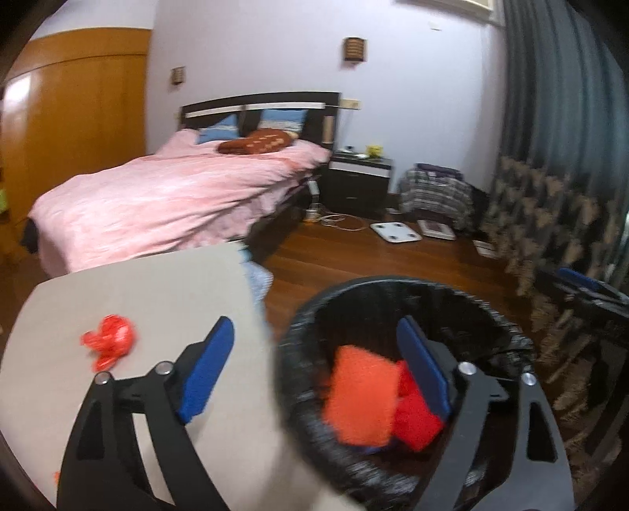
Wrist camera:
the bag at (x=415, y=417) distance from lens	9.3 in
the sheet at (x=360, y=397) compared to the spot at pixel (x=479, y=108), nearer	the sheet at (x=360, y=397)
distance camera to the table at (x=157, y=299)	12.4 in
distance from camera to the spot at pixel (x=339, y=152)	75.9 in
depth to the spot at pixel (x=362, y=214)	75.9 in
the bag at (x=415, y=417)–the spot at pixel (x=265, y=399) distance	7.3 in
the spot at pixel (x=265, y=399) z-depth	8.3 in
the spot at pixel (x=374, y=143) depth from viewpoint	76.9 in
